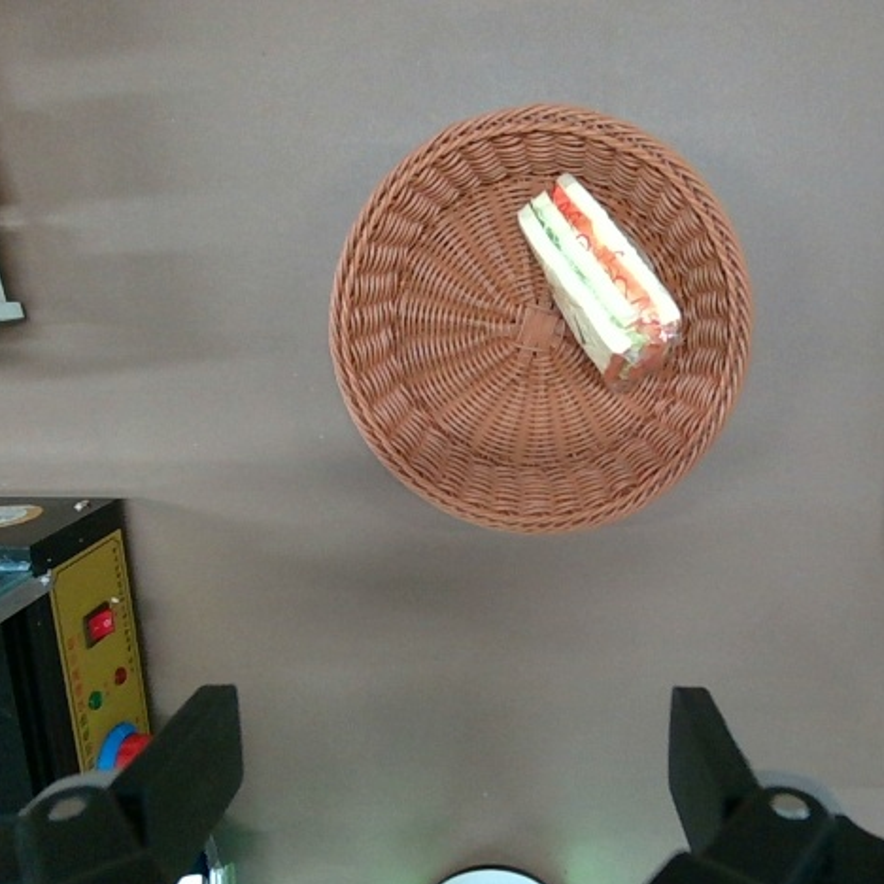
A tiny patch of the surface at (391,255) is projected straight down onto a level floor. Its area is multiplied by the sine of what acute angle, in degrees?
33
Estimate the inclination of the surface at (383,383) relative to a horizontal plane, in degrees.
56
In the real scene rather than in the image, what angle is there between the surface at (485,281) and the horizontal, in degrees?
3
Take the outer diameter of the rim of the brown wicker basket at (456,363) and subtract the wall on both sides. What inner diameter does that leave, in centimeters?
27.5
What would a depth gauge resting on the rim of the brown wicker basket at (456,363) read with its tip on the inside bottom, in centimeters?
4.4
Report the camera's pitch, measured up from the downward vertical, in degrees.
14
